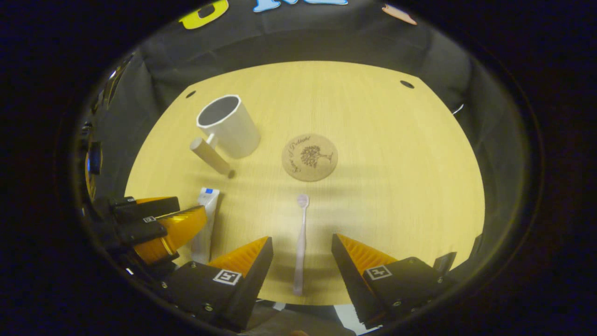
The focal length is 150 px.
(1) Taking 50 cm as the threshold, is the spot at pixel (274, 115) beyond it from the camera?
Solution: no
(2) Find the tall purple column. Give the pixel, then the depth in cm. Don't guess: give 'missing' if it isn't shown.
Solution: missing
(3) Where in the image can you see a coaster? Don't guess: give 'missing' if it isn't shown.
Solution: (309, 157)
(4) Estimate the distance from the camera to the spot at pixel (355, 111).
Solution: Estimated at 25.0 cm.
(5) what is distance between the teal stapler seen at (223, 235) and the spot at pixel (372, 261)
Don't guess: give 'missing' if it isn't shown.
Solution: missing
